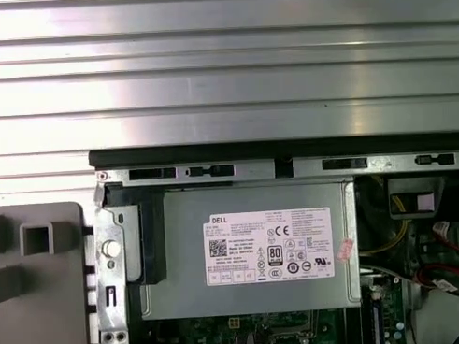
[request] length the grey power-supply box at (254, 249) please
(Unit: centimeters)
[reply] 11.5cm
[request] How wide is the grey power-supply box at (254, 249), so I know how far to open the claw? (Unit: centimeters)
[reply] 7.6cm
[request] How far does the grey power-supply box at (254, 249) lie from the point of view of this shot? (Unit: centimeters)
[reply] 22.3cm
